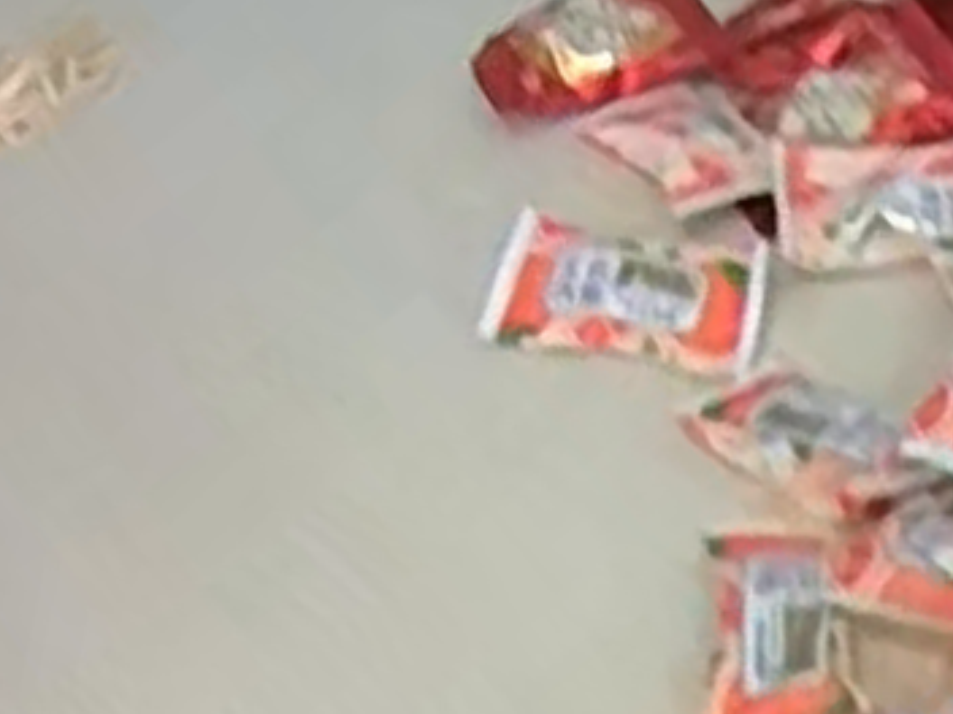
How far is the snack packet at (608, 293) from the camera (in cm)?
55.1
